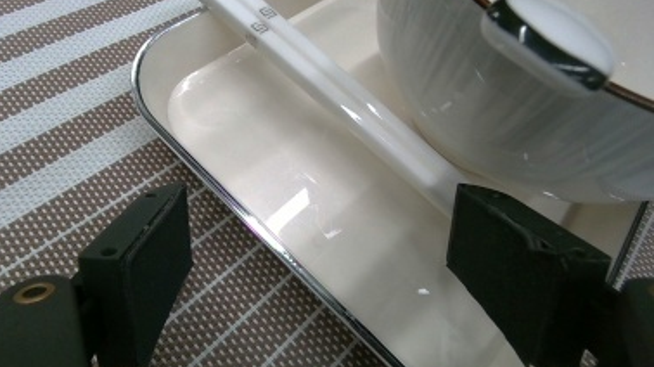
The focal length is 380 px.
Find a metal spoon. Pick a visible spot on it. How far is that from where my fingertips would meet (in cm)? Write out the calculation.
Where the fingertips would meet: pixel (319, 210), depth ≈ 11.4 cm
Metal spoon: pixel (549, 33), depth ≈ 4.6 cm
Forward = object depth − fingertip depth = 4.6 − 11.4 = -6.8 cm
Right of the fingertips ≈ 2.3 cm
Down from the fingertips ≈ -2.6 cm
Distance = √(forward² + right² + down²) = √((-6.8)² + 2.3² + (-2.6)²) = 7.6 cm
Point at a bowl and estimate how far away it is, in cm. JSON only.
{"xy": [457, 89], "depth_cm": 8.6}
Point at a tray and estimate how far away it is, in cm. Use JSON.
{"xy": [215, 115], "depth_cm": 13.0}
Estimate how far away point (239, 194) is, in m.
0.117
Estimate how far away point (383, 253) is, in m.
0.115
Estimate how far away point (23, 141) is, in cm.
11.8
